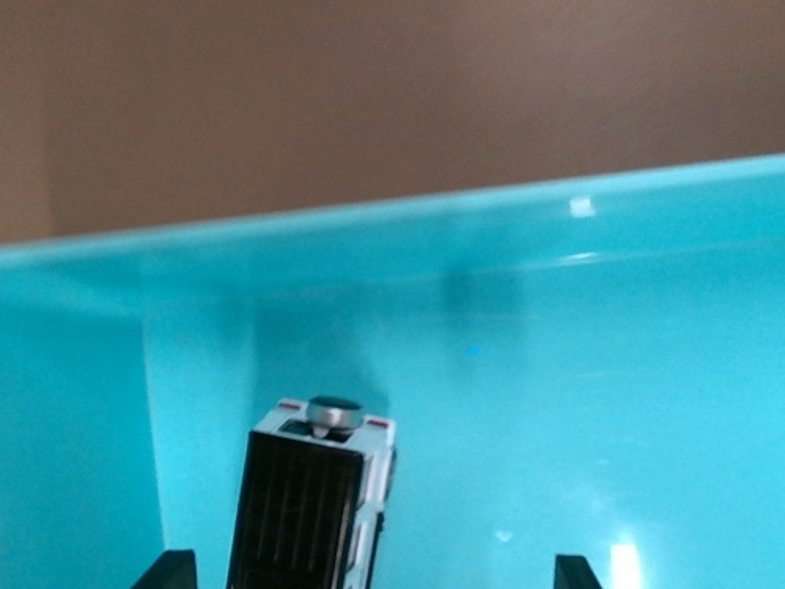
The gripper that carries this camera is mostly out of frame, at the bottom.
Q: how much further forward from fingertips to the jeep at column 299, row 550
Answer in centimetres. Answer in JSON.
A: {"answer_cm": 2.0}
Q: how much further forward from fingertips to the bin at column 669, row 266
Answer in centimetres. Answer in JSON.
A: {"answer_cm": 6.7}
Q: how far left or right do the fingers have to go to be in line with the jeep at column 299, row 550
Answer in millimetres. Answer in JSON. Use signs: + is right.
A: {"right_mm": -26}
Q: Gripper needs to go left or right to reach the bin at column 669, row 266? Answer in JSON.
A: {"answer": "right"}
